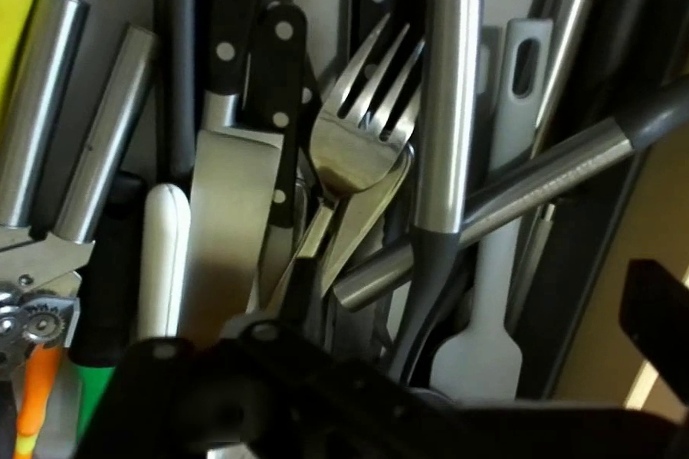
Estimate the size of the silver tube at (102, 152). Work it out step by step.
True size ≈ 9.8 cm
Edges: (71, 240), (147, 30)
Size in the image = √((147 − 71)² + (240 − 30)²) = 223 px
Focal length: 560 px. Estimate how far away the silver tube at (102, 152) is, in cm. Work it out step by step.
Distance from the camera = focal length × true size / size in the image = 560 × 9.8 / 223 = 24.6 cm
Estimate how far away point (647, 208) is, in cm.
28.5
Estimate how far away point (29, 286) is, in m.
0.257
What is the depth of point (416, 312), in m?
0.279
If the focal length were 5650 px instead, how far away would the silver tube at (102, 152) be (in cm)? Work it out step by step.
Distance from the camera = focal length × true size / size in the image = 5650 × 9.8 / 223 = 248.3 cm
